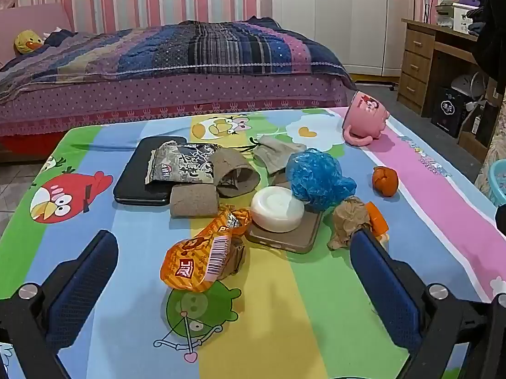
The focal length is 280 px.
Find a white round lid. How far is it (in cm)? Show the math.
Pixel: (277, 209)
Edge pixels: (251, 203), (303, 216)
Apparent span = sqrt((303 - 251)^2 + (216 - 203)^2) = 54 px
Real span ≈ 5.8 cm
Depth = focal length * real span / apparent span = 280 * 5.8 / 54 = 30.1 cm
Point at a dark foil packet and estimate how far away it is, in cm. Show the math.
Pixel: (180, 162)
Edge pixels: (149, 162), (211, 162)
Apparent span = 211 - 149 = 62 px
Real span ≈ 8.4 cm
Depth = focal length * real span / apparent span = 280 * 8.4 / 62 = 37.9 cm
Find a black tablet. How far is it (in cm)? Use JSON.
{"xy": [141, 178], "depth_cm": 36.4}
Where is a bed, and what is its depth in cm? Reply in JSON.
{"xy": [150, 68], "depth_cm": 111.6}
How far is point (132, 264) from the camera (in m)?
0.260
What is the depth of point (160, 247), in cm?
28.2
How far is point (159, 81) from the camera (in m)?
1.135
